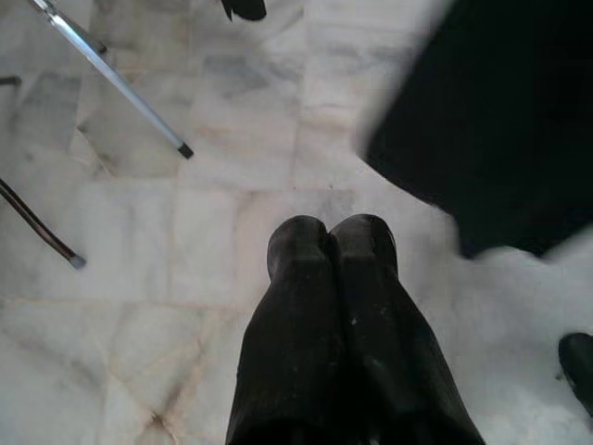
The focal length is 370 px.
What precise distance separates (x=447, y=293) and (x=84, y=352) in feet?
2.391

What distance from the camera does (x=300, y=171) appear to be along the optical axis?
76.9 cm

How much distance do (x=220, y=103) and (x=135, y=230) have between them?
338 millimetres

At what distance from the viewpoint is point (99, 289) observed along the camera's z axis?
0.789 m

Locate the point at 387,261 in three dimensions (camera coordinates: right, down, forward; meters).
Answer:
(0.019, 0.007, 0.074)

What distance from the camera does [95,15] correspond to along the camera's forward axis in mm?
951

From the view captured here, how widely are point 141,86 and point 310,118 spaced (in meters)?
0.421

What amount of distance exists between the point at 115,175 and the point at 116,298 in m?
0.273

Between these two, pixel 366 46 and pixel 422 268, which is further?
pixel 366 46

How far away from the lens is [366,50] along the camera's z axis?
0.808 metres

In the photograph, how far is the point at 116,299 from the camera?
0.774 metres

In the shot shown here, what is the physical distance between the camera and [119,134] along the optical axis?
857 mm

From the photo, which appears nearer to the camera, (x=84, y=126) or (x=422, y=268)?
(x=422, y=268)

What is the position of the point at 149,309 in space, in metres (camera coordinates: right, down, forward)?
(-0.294, 0.167, 0.752)

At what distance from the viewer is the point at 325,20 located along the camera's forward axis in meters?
0.840

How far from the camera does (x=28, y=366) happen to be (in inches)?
31.03

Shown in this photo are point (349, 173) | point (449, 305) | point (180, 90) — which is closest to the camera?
point (449, 305)

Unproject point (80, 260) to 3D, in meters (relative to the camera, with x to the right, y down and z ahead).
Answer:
(-0.467, 0.074, 0.806)

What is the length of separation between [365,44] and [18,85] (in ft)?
2.851

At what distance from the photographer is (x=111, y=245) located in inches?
31.63

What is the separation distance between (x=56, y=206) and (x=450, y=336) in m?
0.873

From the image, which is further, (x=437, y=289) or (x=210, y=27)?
(x=210, y=27)

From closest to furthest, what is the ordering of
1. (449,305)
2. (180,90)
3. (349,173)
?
1. (449,305)
2. (349,173)
3. (180,90)
